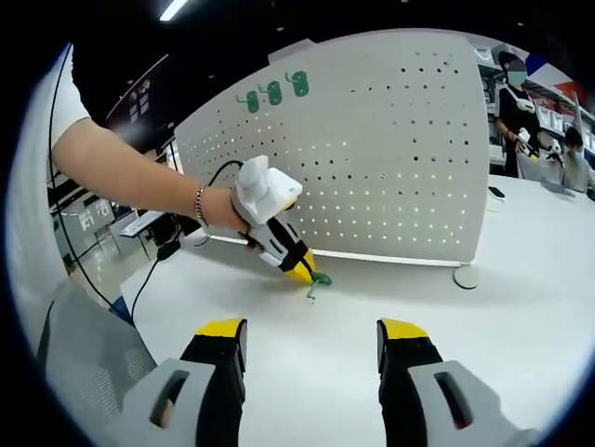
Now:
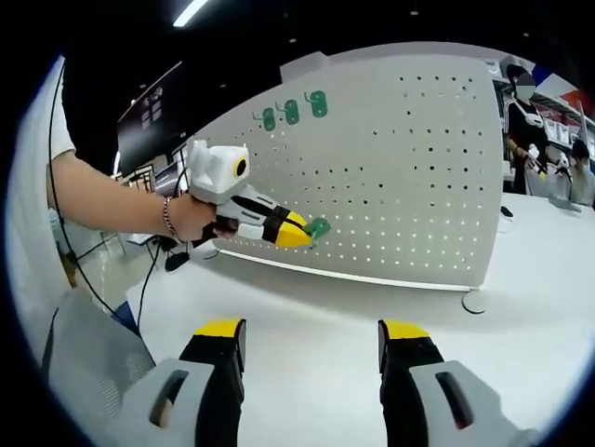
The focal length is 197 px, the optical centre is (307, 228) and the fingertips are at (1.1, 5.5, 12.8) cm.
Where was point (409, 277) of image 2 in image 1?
[397, 252]
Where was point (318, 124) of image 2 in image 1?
[301, 103]
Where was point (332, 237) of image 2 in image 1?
[317, 214]
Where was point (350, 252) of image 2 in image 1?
[337, 229]
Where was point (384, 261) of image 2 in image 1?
[371, 236]
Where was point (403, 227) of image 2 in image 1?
[388, 201]
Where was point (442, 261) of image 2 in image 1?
[430, 235]
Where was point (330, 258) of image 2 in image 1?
[317, 235]
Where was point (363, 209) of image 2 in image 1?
[347, 183]
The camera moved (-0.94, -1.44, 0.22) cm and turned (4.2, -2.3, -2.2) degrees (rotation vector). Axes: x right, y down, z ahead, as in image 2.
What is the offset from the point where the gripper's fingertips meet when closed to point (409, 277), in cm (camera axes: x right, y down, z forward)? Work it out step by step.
In image 1: (397, 252)
Lens distortion: too large to triangulate
Estimated depth ≈ 30.3 cm
Right of the camera ≈ 17.6 cm
Down from the camera ≈ 8.3 cm
Offset = (right, down, depth) − fingertips = (17.6, 8.3, 30.3) − (1.1, 5.5, 12.8) = (16.5, 2.8, 17.5) cm
Between the fingers? no
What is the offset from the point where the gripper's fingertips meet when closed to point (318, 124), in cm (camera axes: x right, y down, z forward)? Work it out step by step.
In image 1: (301, 103)
Lens distortion: too large to triangulate
Estimated depth ≈ 27.7 cm
Right of the camera ≈ 1.6 cm
Down from the camera ≈ -16.3 cm
Offset = (right, down, depth) − fingertips = (1.6, -16.3, 27.7) − (1.1, 5.5, 12.8) = (0.5, -21.8, 14.9) cm
Between the fingers? no
